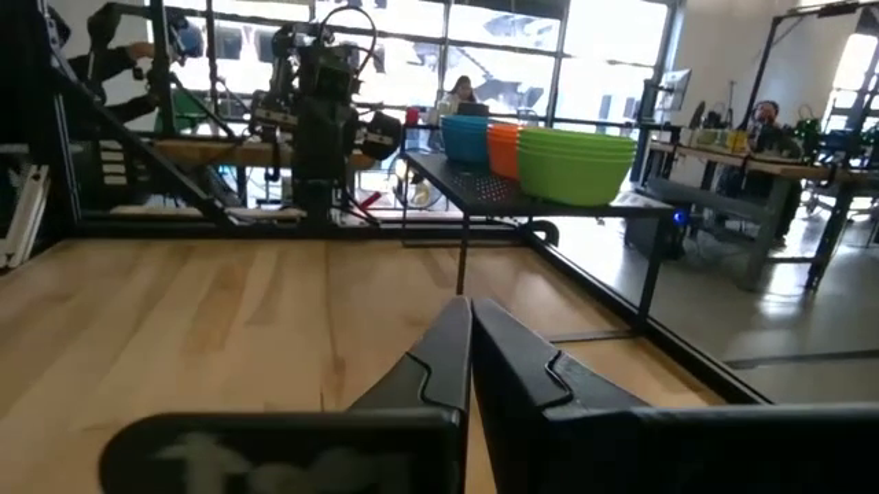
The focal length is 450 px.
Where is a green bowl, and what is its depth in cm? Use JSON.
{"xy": [569, 180], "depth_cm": 42.5}
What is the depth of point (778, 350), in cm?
228.5
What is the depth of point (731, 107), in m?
3.908
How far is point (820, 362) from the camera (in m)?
2.198
